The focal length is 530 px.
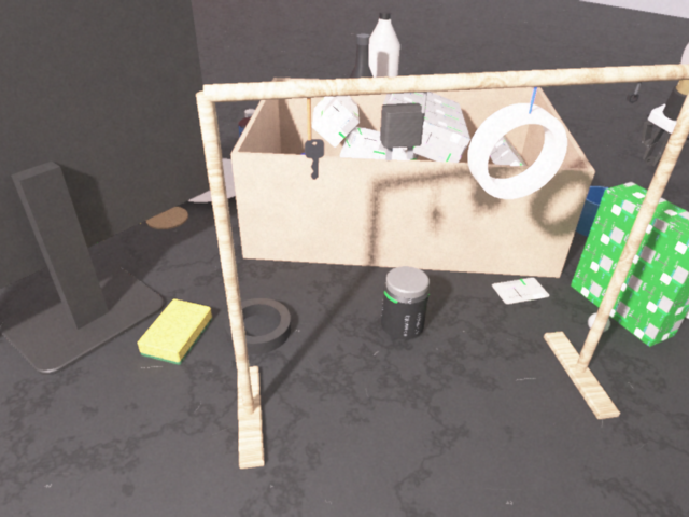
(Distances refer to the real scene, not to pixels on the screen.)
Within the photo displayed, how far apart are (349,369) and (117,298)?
1.392 feet

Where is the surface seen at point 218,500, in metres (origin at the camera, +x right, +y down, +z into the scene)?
(-0.153, 0.292, 0.635)

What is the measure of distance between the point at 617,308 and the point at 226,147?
1.014 metres

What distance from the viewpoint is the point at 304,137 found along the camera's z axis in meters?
1.286

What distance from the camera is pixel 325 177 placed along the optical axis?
90.6cm

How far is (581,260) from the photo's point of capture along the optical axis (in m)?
0.937

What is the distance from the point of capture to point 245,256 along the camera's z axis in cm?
102.3

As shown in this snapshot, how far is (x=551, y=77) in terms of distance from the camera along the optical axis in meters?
0.502

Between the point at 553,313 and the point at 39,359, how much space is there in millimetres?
833

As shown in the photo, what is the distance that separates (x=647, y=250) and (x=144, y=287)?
82.9 cm

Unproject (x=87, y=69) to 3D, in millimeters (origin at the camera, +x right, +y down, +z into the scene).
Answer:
(-354, -260, 722)

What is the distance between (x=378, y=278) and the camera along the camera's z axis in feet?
3.224

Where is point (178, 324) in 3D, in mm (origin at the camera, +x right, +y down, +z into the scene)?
(-264, 105, 834)

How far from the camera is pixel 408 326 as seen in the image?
2.733 feet

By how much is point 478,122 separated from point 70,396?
39.20 inches

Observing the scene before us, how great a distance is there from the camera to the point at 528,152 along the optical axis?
1.220 m

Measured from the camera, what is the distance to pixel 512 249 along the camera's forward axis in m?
0.966

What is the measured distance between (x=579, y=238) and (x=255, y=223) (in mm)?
662
